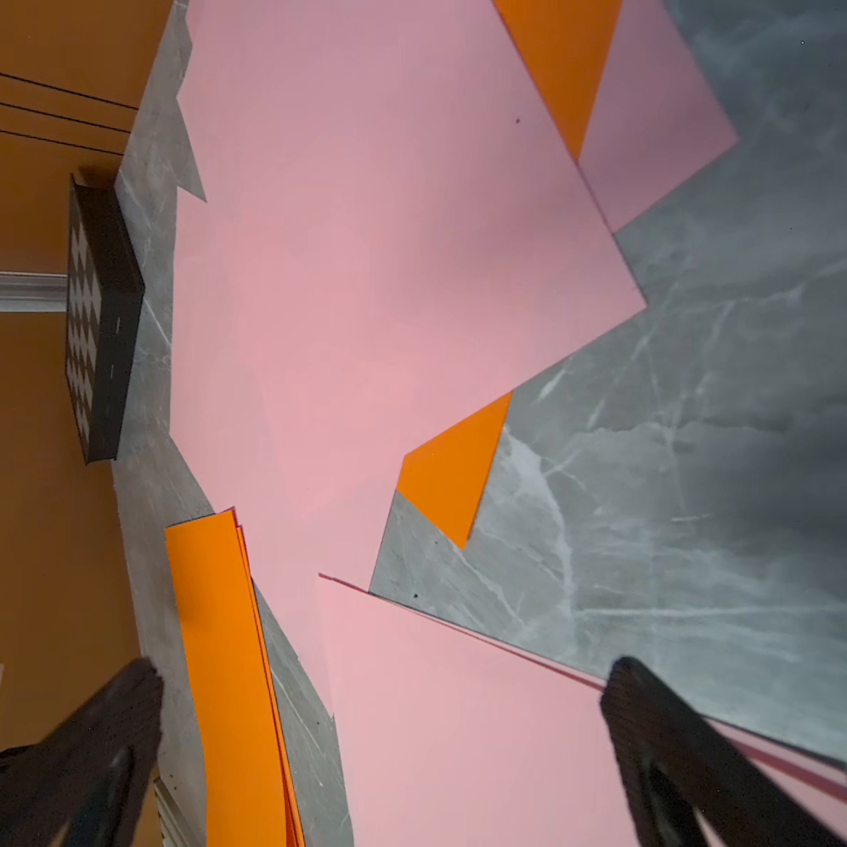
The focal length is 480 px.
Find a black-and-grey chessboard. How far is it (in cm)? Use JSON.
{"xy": [102, 330], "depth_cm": 48.6}
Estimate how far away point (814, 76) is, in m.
0.094
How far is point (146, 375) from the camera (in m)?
0.506
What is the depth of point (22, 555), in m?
0.680
